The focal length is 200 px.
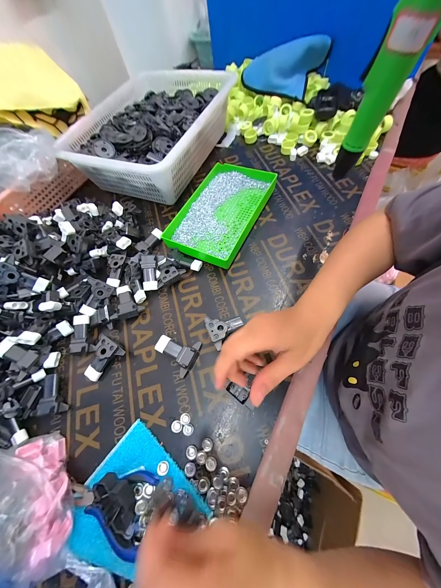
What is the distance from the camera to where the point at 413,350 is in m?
0.20

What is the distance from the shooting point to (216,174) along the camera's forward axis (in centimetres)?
48.5

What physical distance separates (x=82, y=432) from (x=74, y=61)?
0.95m

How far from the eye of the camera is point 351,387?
0.857ft

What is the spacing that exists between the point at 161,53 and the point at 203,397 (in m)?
1.26

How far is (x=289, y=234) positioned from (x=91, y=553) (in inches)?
21.18

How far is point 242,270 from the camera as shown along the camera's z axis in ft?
1.25

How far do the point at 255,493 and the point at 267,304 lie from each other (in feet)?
0.81

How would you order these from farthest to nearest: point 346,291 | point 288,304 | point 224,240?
point 224,240
point 288,304
point 346,291

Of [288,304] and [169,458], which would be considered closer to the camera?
[169,458]

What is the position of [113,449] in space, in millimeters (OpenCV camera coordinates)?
(-148, 215, 279)

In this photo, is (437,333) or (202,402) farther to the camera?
(202,402)

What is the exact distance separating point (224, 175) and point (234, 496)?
56.4cm

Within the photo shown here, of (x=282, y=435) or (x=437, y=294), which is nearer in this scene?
(x=437, y=294)

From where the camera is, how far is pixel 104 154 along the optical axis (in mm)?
445

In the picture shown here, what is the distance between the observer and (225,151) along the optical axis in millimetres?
566

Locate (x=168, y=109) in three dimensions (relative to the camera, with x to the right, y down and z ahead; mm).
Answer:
(-131, -460, 503)

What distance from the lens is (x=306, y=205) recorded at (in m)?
0.44

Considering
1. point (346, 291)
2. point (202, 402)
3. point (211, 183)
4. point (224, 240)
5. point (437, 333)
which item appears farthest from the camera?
point (211, 183)

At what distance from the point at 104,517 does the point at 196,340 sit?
0.757ft

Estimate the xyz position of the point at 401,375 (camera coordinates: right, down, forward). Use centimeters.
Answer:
(17.8, 8.0, 19.8)

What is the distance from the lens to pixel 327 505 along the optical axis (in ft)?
2.31

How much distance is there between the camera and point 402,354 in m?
0.21
